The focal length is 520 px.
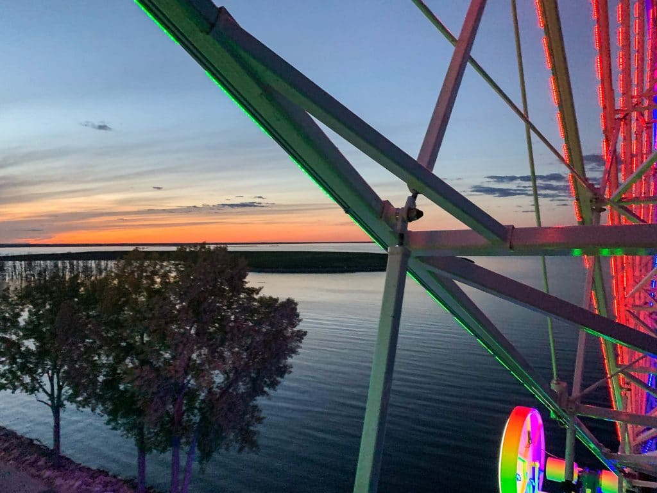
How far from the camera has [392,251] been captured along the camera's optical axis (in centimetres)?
387

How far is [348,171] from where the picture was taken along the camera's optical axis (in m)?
3.38

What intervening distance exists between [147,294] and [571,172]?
1985cm

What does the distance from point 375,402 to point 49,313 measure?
28.2 m

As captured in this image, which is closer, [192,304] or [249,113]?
[249,113]

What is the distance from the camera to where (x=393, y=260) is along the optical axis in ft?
12.6

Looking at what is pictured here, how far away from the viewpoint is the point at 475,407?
94.5 feet

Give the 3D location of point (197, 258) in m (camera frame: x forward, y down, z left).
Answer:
(24.12, 0.55, 6.02)

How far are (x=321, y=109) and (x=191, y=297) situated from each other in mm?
20787

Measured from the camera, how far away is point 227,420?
22.0 m

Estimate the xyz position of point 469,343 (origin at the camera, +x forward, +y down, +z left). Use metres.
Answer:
(42.12, 7.78, -11.34)

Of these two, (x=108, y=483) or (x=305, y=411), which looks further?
(x=305, y=411)

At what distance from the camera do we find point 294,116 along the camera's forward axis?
9.67 feet

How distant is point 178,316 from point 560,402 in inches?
663

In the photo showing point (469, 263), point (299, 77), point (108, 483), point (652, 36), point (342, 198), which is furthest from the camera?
point (108, 483)

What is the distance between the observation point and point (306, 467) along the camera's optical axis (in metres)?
23.8

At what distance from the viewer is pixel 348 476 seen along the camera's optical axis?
23.2 metres

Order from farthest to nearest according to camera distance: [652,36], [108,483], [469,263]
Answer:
1. [108,483]
2. [652,36]
3. [469,263]

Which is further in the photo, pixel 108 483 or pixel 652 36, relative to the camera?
pixel 108 483

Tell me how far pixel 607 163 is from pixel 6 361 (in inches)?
1109

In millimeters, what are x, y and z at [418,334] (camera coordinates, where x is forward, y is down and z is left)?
(44469, 7447, -7611)

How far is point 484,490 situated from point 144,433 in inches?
573

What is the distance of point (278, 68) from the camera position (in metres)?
2.54
